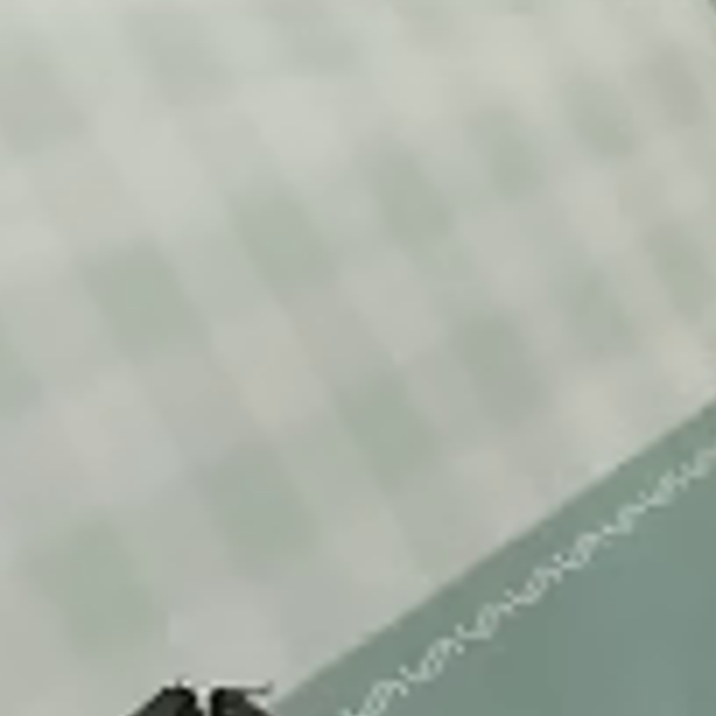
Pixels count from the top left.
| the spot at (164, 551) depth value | 53 cm. |
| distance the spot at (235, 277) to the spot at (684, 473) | 24 cm. |
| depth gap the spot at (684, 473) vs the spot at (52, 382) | 21 cm. |
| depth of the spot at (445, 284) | 68 cm. |
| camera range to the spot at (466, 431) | 65 cm. |
